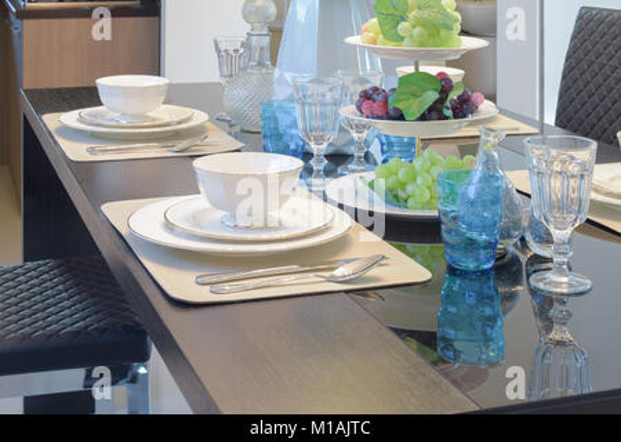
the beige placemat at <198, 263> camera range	5.8ft
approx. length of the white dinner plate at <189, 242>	0.9ft
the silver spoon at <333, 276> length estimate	0.7ft
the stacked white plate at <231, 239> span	0.9ft
